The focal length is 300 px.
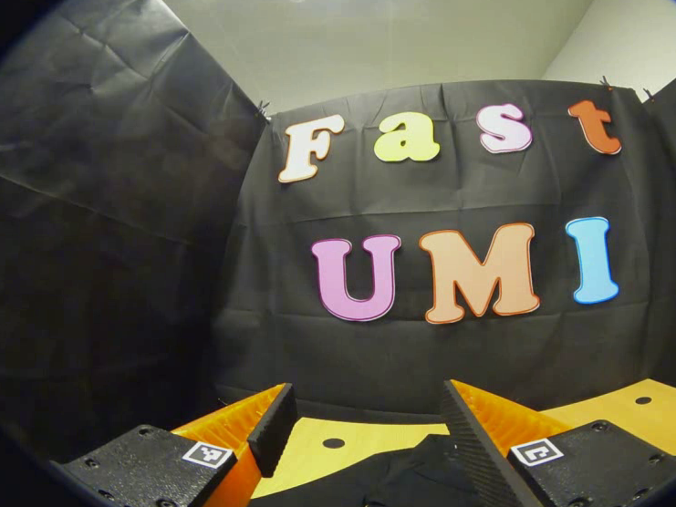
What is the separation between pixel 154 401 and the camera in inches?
23.19

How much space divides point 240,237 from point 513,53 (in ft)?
7.897

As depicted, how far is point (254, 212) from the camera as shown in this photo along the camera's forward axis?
1126mm

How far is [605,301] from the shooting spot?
1.785 feet

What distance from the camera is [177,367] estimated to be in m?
0.737

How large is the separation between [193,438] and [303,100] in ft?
10.096

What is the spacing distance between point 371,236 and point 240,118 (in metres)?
0.766

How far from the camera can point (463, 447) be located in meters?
0.086

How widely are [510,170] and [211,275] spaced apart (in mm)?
1077

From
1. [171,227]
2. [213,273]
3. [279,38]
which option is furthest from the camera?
[279,38]

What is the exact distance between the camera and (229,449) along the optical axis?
0.078 m

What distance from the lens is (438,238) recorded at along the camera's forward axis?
784mm

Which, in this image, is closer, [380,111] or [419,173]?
[419,173]

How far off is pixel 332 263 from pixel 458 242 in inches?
15.78

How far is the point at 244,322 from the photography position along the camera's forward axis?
98.4 centimetres

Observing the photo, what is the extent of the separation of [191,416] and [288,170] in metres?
1.114

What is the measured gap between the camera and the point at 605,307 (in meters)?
0.541

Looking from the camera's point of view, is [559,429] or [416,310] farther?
[416,310]

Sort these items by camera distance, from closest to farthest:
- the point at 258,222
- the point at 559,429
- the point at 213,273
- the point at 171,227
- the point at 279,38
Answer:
the point at 559,429 < the point at 171,227 < the point at 213,273 < the point at 258,222 < the point at 279,38

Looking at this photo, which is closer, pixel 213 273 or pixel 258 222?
pixel 213 273

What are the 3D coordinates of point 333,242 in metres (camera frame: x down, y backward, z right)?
(-0.042, -0.944, -0.015)

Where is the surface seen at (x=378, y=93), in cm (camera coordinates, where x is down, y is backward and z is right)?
(-75.7, -102.4, 14.9)

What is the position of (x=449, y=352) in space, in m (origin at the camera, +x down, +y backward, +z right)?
(0.320, -0.724, 0.306)
